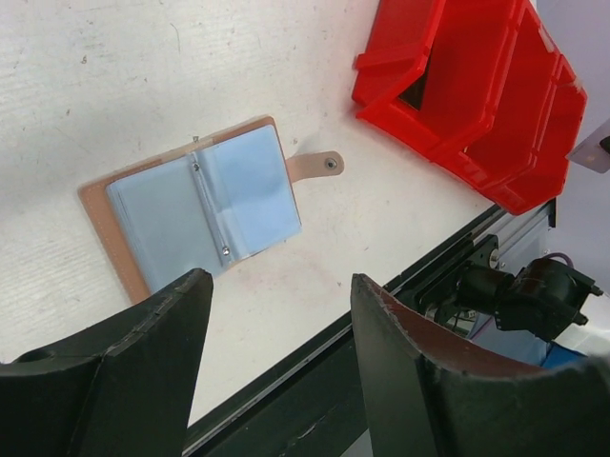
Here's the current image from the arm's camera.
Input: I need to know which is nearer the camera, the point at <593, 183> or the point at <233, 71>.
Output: The point at <233, 71>.
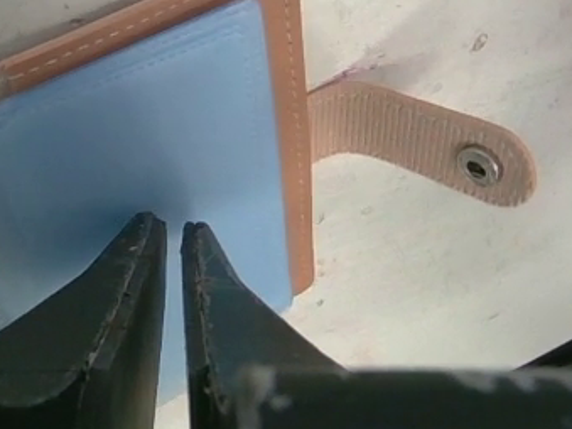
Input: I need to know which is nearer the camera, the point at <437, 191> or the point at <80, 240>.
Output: The point at <80, 240>.
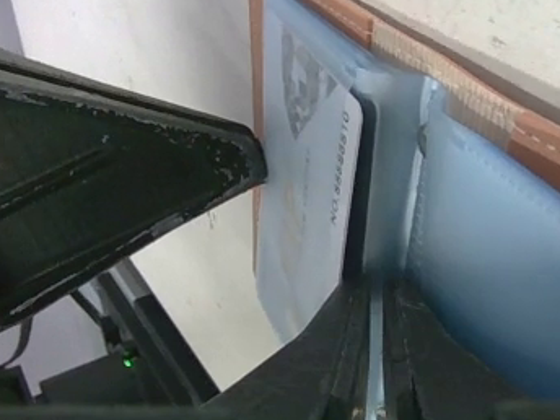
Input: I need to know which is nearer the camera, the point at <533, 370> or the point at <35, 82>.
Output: The point at <533, 370>.
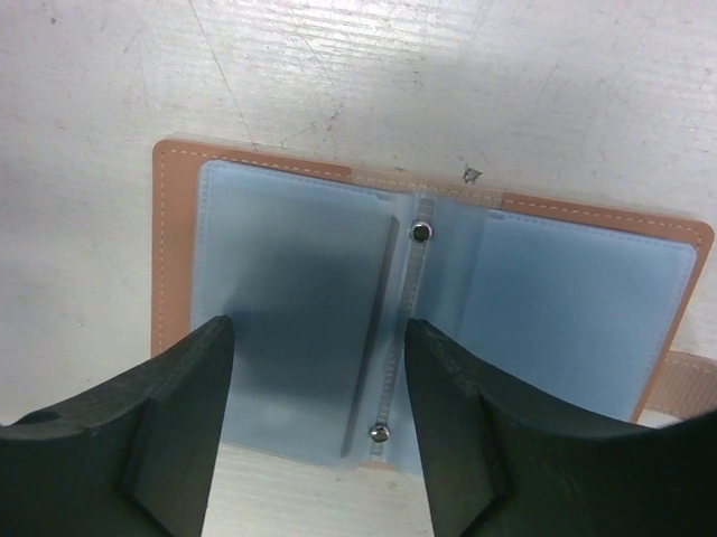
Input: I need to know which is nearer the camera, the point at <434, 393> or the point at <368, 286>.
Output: The point at <434, 393>.
